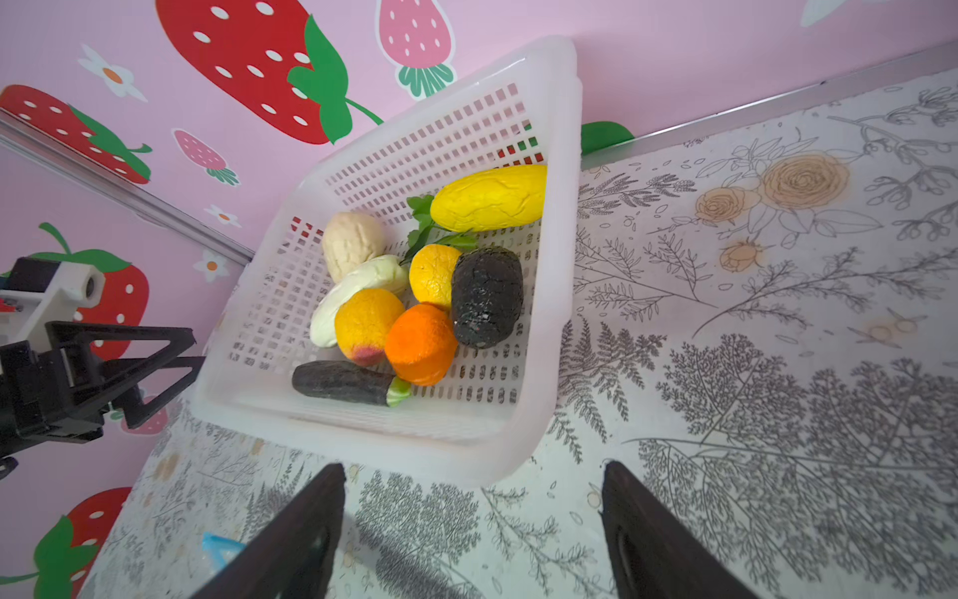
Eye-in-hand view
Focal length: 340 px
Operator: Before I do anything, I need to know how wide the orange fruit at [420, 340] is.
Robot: 55 millimetres
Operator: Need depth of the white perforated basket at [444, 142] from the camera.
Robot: 311 millimetres
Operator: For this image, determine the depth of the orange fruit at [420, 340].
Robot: 254 millimetres
